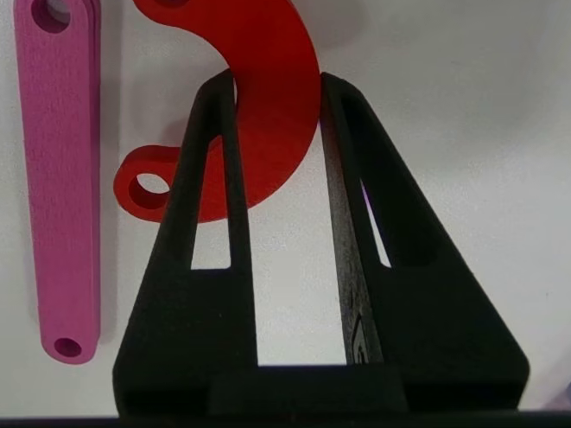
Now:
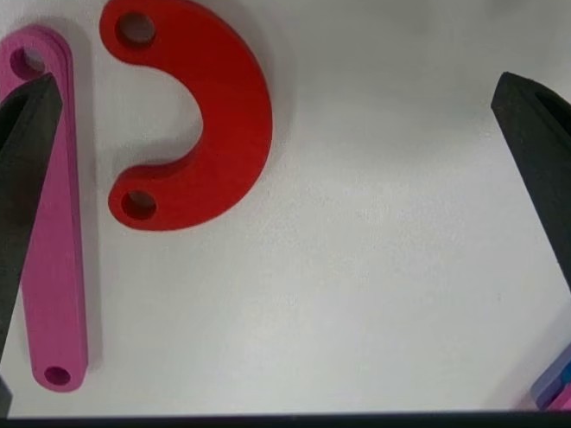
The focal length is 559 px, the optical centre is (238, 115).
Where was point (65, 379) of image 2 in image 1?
[75, 351]
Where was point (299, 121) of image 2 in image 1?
hidden
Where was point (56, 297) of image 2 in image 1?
[71, 267]
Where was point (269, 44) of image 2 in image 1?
[324, 3]
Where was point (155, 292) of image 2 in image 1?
hidden
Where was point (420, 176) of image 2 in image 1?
[476, 159]
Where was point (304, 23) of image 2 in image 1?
out of view
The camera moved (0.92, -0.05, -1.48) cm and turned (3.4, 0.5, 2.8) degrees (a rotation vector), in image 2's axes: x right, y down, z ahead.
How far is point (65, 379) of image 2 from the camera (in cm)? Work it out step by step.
Same point in image 1: (75, 351)
Lens distortion: small
With the camera's turn undone = (75, 351) rotated by (-3.4, -0.5, -2.8) degrees = (78, 400)
Disparity in y = 400 − 379 = 21 px
Pixels from centre = 400 − 115 = 285 px
Depth = (focal length × move down − pixels from centre × move ahead) ÷ disparity = (559 × (-0.05) − 285 × (-1.48)) ÷ 21 = (-27.95 − (-421.8)) ÷ 21 = 393.85 ÷ 21 = 18.8 cm
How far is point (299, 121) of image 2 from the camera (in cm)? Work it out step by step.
Same point in image 1: hidden, so can't triangulate
Depth by eye ≈ 15.1 cm
